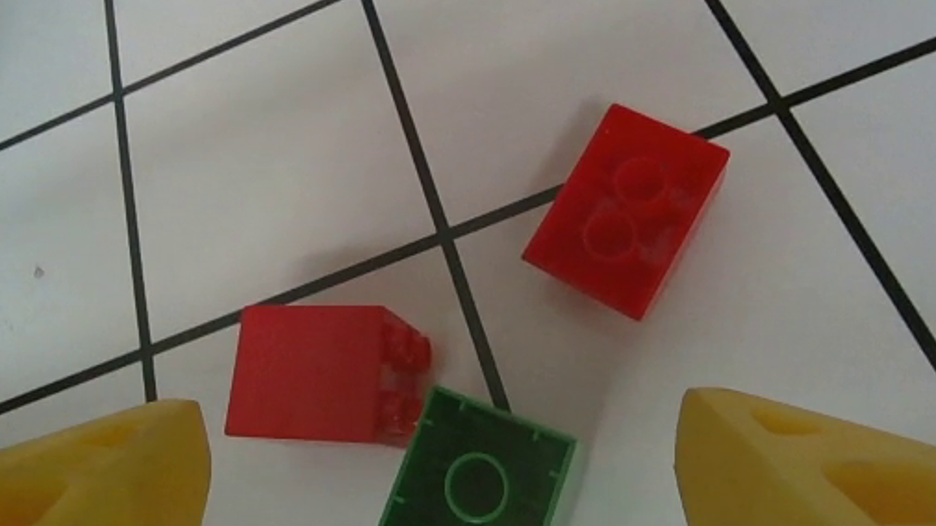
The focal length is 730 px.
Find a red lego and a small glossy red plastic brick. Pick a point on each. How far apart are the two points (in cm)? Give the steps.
Red lego: pixel (321, 371), depth ~ 17.4 cm
Small glossy red plastic brick: pixel (614, 232), depth ~ 17.8 cm
Offset in the image plane ~ 7.8 cm
Depth offset = 17.8 - 17.4 = 0.4 cm
Distance = sqrt(offset in the image plane**2 + depth offset**2) = sqrt(7.8**2 + 0.4**2) = 7.8 cm
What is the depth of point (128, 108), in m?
0.267
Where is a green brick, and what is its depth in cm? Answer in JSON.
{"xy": [482, 499], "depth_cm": 14.6}
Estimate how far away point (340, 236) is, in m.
0.222
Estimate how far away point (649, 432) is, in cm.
17.8
